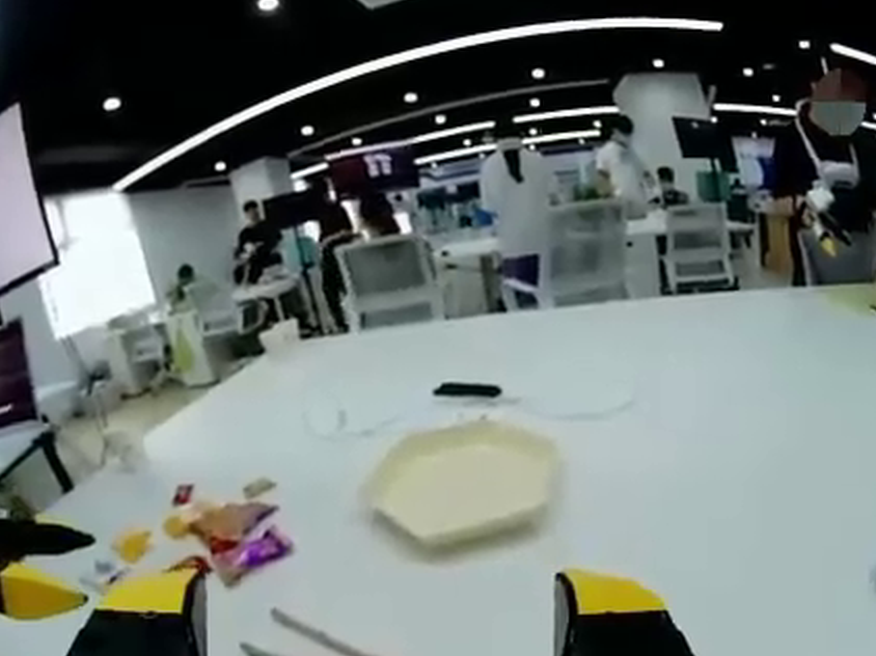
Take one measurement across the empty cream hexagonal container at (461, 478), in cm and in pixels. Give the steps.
Real span ≈ 21.0 cm
Edges: (366, 504), (559, 462)
Apparent span = √((559 - 366)² + (504 - 462)²) = 198 px
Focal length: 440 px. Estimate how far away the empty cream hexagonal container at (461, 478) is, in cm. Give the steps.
Distance from the camera = focal length × real span / apparent span = 440 × 21.0 / 198 = 46.7 cm
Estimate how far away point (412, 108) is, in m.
5.12
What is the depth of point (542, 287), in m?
1.70
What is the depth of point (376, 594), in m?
0.35
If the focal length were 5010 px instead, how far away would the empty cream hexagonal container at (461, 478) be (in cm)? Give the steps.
Distance from the camera = focal length × real span / apparent span = 5010 × 21.0 / 198 = 531.4 cm
